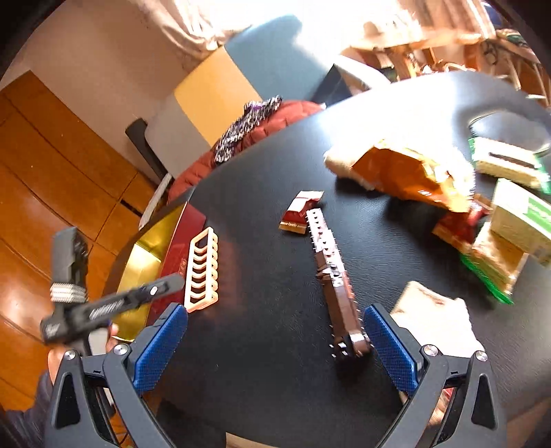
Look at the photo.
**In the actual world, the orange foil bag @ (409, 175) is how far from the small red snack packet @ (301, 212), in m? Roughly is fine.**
Roughly 0.13m in a straight line.

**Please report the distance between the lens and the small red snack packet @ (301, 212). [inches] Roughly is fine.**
Somewhere near 10in.

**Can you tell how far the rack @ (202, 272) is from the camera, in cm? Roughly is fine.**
Around 31cm.

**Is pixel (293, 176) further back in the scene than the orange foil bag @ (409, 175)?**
yes

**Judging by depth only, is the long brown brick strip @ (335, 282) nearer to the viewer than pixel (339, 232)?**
yes

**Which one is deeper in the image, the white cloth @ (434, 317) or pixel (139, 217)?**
Pixel (139, 217) is the farther one.

